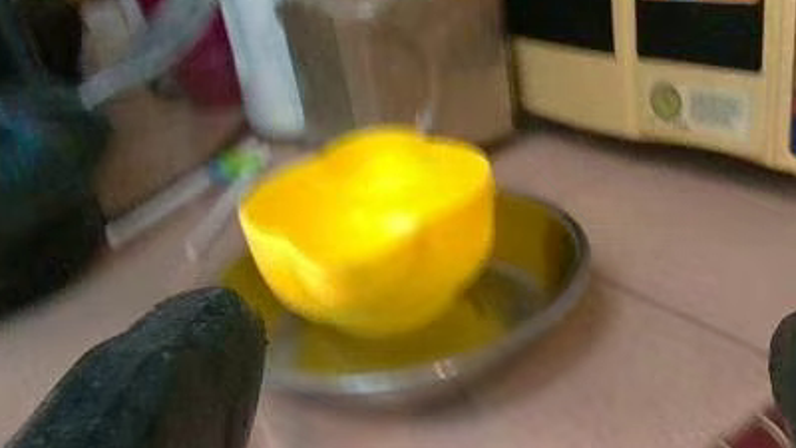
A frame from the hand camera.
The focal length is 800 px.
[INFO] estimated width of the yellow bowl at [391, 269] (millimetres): 99
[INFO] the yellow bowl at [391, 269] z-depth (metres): 0.285
